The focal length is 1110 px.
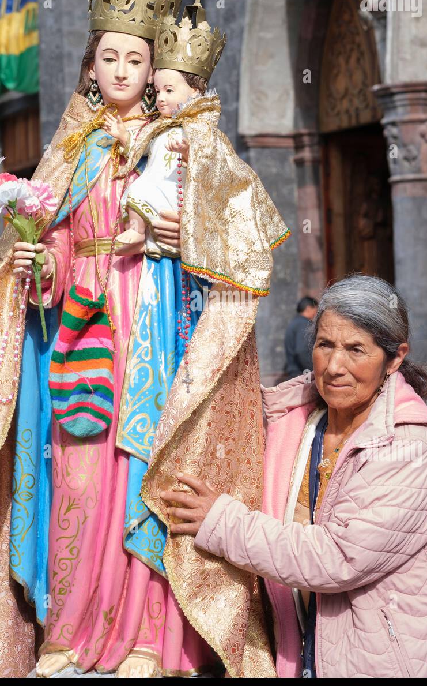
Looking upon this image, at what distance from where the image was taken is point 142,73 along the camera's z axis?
3.51 m

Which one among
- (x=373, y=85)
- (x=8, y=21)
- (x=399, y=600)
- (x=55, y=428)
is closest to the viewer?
(x=399, y=600)

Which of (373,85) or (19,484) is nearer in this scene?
(19,484)

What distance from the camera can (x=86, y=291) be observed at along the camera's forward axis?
132 inches

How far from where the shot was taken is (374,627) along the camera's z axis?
2907mm

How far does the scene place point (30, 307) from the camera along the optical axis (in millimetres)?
3571

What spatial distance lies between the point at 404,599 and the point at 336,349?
0.68 m

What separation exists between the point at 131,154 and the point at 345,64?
748 centimetres

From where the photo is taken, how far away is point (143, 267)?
3.42m

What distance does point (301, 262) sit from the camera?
1100 centimetres

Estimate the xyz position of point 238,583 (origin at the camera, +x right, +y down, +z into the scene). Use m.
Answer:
(0.07, 0.69, 3.21)

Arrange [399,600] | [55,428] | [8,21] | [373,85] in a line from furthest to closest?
[8,21]
[373,85]
[55,428]
[399,600]

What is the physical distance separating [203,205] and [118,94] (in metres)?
0.54

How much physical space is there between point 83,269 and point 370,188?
7.84m

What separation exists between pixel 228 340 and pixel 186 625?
844 millimetres

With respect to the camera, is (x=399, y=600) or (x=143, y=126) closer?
(x=399, y=600)

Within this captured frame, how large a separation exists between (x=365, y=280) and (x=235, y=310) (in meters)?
0.40

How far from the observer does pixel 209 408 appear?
3.22 m

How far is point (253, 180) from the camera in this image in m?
3.37

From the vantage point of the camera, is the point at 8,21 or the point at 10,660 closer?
the point at 10,660

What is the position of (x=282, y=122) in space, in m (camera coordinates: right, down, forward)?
(0.67, -2.13, 10.70)

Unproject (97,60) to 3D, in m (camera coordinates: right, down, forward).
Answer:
(-0.37, -0.90, 3.53)

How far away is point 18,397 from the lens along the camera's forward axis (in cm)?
356
